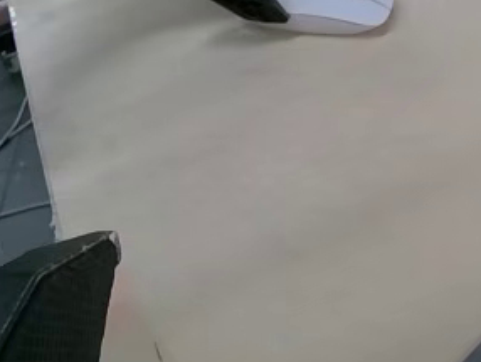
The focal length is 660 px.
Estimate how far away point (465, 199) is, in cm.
32.8
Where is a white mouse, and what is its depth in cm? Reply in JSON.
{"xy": [328, 4], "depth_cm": 45.3}
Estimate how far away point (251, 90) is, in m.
0.41
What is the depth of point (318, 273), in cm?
30.7
